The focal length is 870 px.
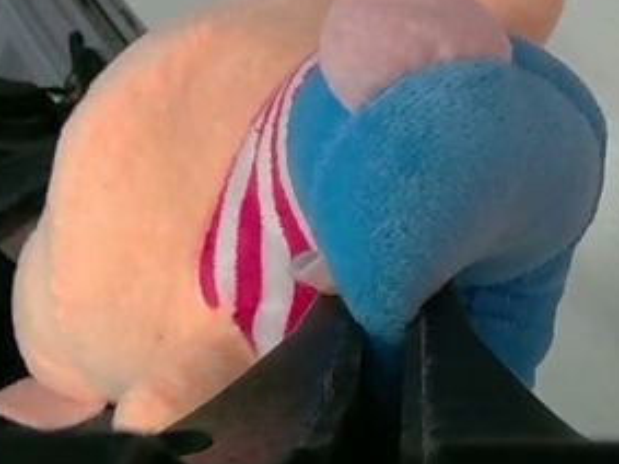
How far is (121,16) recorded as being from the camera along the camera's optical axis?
0.721 metres

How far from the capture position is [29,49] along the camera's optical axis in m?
0.834

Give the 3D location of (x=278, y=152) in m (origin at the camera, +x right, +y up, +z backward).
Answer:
(-0.005, 0.015, -0.161)

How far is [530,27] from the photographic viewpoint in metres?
0.165

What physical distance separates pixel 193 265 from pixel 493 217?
0.073 m

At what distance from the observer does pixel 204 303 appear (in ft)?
0.563

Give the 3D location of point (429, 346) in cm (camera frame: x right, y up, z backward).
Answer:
(1.4, -1.3, -10.0)

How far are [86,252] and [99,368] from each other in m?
0.025

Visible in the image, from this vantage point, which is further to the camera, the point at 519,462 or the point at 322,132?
the point at 322,132

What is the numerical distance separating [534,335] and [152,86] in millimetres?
98

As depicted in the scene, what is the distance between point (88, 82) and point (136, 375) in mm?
582

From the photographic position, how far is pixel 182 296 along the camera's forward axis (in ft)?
0.576

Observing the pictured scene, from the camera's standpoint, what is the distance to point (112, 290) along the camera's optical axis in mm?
182

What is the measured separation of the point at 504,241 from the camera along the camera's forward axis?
0.127 metres

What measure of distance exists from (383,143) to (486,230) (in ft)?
0.063

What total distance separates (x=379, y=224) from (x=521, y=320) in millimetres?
41

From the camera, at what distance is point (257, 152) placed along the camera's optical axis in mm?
168

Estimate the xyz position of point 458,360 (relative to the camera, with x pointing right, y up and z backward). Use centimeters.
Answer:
(1.7, -1.4, -9.6)

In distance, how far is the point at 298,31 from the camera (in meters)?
0.190
